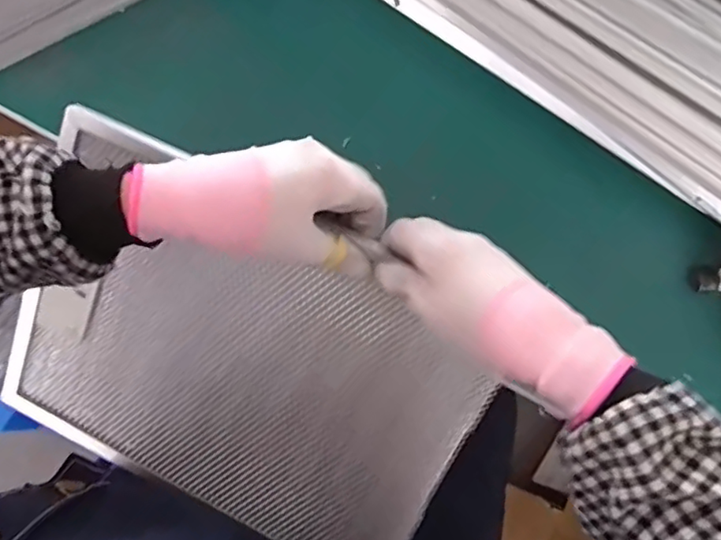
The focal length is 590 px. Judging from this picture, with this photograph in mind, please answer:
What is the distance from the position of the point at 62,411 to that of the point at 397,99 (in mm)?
450

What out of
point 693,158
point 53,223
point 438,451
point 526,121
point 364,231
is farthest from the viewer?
point 526,121

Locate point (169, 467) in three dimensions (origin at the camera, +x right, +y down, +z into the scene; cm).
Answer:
(-15.2, 15.7, 48.1)

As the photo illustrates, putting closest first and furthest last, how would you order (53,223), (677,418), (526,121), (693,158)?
(677,418), (53,223), (693,158), (526,121)

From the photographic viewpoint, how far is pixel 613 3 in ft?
1.79

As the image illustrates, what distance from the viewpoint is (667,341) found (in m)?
0.58

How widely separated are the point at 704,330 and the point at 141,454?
0.52 metres

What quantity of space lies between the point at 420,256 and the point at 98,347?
0.889ft

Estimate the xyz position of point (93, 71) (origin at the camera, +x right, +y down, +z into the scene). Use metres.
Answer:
(-0.282, -0.211, 0.629)

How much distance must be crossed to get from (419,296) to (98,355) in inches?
10.52

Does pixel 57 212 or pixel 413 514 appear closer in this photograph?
pixel 57 212

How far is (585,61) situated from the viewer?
0.55 meters

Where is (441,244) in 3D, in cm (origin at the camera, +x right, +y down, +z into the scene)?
(4.9, -1.5, 35.6)

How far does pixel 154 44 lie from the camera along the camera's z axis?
63.5 centimetres

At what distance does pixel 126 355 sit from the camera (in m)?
0.47

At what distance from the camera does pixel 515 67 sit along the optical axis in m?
0.57

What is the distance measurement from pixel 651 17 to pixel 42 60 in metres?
0.60

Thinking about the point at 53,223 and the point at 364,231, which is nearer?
the point at 53,223

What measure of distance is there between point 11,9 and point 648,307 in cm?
67.7

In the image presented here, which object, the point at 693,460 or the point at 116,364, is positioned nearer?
the point at 693,460

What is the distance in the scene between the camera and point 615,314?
2.002 ft

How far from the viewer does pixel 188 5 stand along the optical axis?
2.076 feet

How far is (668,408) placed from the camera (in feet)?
0.93
